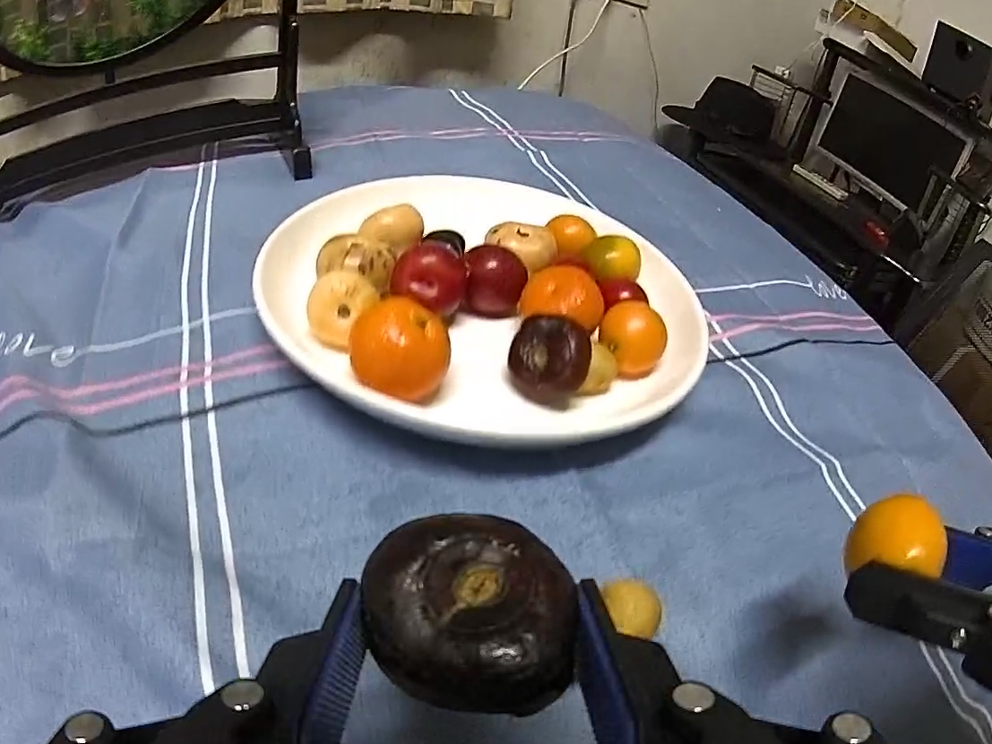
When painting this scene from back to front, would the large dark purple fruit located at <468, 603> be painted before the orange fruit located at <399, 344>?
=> No.
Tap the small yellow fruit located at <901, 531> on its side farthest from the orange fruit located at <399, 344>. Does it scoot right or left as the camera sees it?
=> Left.
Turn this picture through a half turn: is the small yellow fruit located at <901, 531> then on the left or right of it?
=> Left.
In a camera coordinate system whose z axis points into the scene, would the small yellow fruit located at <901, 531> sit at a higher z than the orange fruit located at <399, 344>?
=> No.
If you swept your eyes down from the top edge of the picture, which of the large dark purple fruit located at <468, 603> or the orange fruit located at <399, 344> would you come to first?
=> The orange fruit.
